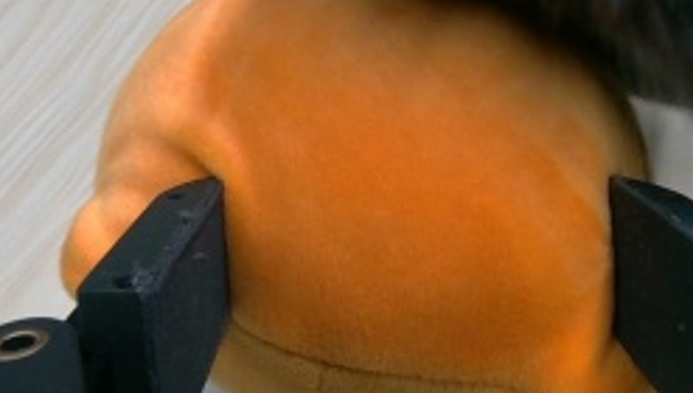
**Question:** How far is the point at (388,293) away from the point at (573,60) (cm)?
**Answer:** Straight line: 4.5 cm.

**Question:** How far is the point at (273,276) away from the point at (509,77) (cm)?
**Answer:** Straight line: 4.6 cm.

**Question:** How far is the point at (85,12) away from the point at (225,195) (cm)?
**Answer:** Straight line: 26.0 cm.

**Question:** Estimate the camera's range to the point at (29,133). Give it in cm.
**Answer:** It's 25.6 cm away.

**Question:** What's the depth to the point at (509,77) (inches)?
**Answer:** Somewhere near 3.5 in.

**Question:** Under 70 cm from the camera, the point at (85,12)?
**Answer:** Yes

